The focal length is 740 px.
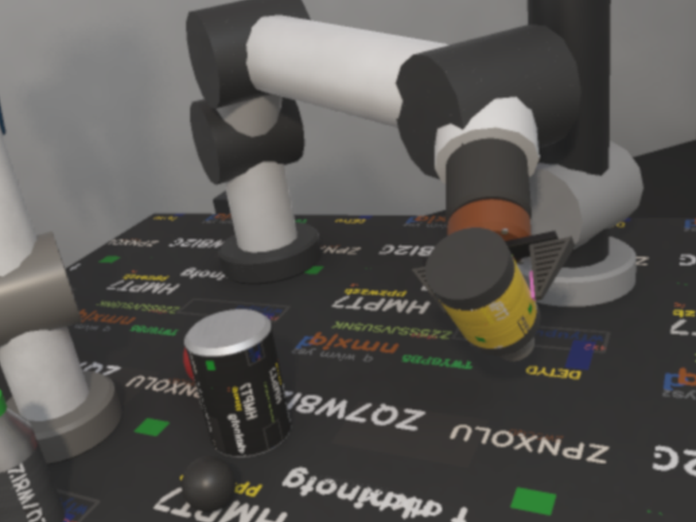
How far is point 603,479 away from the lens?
55.2 centimetres

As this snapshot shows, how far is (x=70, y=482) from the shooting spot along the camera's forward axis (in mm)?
622

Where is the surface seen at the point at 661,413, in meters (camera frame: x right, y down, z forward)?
(0.249, 0.123, 0.614)

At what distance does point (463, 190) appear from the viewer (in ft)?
1.872

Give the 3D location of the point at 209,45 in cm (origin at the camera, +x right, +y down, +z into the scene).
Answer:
(-14.5, -22.5, 77.1)

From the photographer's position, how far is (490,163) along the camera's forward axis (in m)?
0.575

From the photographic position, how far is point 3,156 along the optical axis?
0.594 meters

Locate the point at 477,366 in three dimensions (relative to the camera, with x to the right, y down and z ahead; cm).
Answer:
(12.1, 10.0, 71.0)

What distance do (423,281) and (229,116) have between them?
40.1cm

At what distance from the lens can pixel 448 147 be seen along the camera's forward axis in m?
0.604

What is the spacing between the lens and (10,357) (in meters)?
0.629

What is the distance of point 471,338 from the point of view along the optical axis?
533 millimetres

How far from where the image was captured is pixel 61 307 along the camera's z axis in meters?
0.619

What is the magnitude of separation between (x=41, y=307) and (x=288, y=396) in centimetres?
24.3
